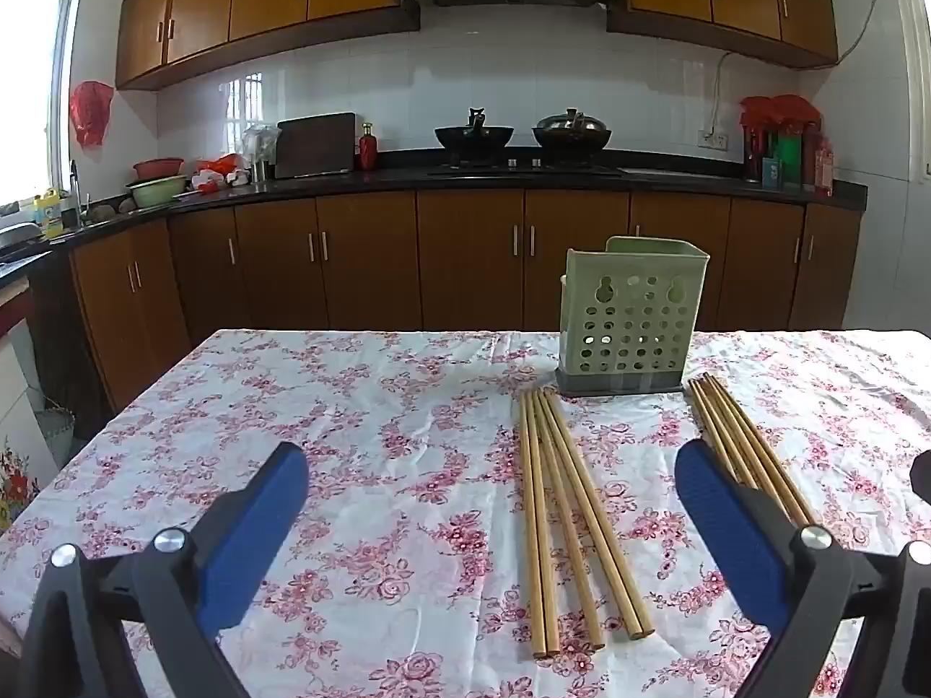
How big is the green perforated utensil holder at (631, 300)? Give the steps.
Physical span: about 15.6 cm
Edge pixels: (627, 393), (637, 236)
Apparent span = sqrt((637 - 627)^2 + (393 - 236)^2) = 157 px
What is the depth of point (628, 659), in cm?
17.1
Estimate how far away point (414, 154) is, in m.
1.951
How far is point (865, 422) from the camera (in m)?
0.334
